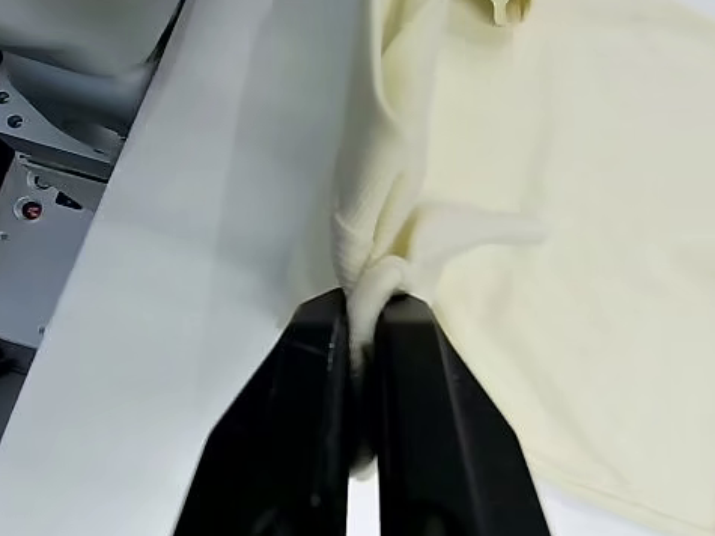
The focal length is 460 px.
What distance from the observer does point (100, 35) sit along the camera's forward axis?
0.186 m

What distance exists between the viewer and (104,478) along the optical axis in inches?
7.54

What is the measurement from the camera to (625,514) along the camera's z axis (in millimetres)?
232

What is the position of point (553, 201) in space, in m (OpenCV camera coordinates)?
(0.111, -0.038, 0.258)

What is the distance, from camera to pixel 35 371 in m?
0.195

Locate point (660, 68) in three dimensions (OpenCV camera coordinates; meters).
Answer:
(0.192, -0.127, 0.287)

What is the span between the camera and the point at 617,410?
24.2 centimetres

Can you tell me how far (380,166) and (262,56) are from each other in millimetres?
189

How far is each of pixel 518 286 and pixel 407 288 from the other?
6.93 inches

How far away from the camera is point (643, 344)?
25.2cm

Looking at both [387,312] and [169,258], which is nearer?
[387,312]

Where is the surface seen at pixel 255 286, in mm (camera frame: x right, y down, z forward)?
(-49, 9, 218)

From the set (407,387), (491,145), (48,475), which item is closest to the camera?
(407,387)

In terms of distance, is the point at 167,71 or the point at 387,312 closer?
the point at 387,312

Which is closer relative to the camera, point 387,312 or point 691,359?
point 387,312

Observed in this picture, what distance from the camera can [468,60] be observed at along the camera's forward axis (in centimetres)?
26.0

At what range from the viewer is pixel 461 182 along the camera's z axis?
9.69 inches

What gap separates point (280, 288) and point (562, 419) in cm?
16.0

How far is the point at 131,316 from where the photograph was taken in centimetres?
20.6

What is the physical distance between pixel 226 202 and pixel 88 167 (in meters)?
0.228

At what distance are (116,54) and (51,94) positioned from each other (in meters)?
0.089

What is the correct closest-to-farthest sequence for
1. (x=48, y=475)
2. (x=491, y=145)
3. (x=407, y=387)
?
(x=407, y=387)
(x=48, y=475)
(x=491, y=145)

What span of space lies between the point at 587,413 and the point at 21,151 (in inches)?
17.62
